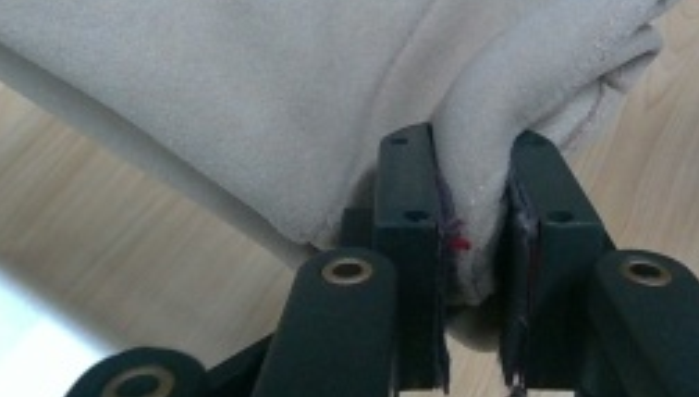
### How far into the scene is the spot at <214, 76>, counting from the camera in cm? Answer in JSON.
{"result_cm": 12.6}

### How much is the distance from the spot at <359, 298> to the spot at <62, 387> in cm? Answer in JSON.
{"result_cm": 26.6}

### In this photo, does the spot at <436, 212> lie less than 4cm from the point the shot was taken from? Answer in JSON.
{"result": false}

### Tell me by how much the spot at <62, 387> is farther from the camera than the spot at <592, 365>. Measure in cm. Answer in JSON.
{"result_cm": 21.4}

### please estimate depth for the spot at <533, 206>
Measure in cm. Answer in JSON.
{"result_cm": 8.0}

